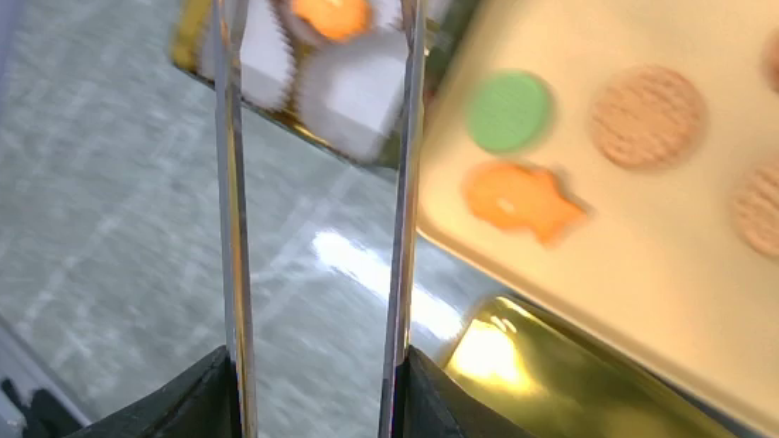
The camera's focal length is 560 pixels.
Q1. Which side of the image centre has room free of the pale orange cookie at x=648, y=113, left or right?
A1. left

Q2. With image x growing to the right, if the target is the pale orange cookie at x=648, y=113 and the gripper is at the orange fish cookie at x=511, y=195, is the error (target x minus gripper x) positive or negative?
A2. positive

